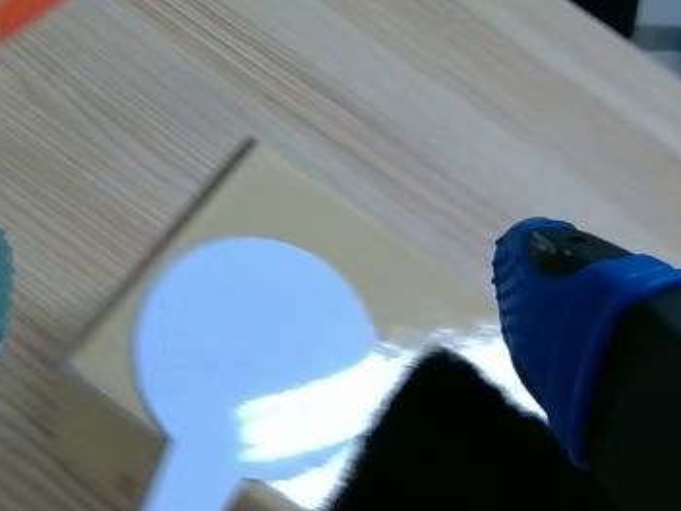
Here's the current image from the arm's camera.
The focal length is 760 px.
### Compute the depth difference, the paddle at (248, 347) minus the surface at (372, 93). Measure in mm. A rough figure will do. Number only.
-206

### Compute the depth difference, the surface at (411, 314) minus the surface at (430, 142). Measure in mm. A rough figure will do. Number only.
-182

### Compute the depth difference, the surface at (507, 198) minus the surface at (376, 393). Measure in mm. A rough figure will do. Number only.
199

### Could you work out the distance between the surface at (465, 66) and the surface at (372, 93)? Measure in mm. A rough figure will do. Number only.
73

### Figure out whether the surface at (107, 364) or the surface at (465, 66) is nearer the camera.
surface at (107, 364)

